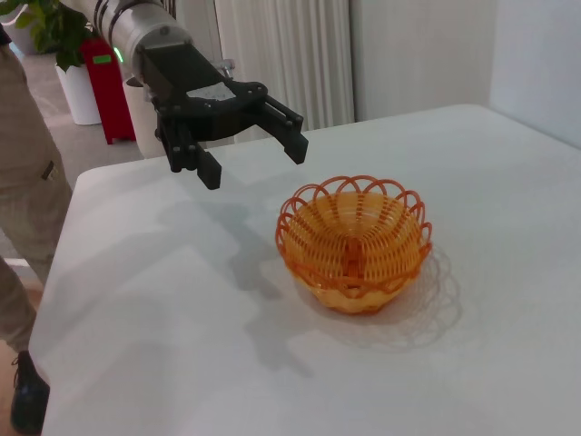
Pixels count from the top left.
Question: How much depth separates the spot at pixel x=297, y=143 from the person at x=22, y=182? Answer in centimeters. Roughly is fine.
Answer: 57 centimetres

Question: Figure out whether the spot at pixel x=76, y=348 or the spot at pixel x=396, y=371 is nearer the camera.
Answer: the spot at pixel x=396, y=371

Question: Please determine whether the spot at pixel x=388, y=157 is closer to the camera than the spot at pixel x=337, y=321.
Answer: no

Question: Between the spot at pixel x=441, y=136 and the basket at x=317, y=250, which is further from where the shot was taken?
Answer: the spot at pixel x=441, y=136

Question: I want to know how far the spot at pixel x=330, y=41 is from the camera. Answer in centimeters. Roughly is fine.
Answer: 183 centimetres

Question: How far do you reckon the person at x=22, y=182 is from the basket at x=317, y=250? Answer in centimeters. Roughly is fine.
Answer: 76 centimetres

